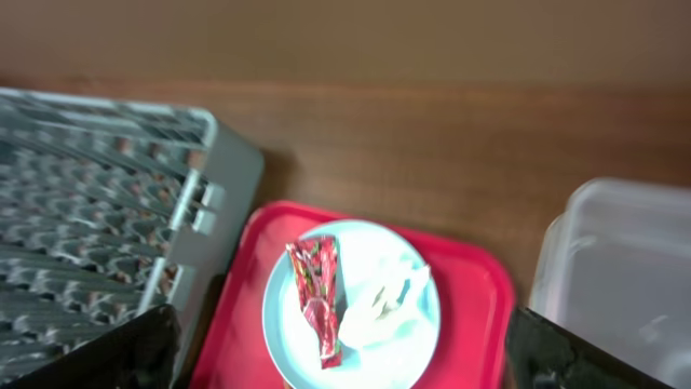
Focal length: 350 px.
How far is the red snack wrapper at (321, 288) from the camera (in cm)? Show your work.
True size ≈ 13.3 cm
Edges: (309, 238), (339, 364)
Size in pixels = √((339 − 309)² + (364 − 238)²) = 130 px
Depth = focal length × true size / size in pixels = 350 × 13.3 / 130 = 35.8 cm
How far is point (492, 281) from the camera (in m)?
0.34
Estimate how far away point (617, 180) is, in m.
0.34
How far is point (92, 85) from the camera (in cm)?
61.8
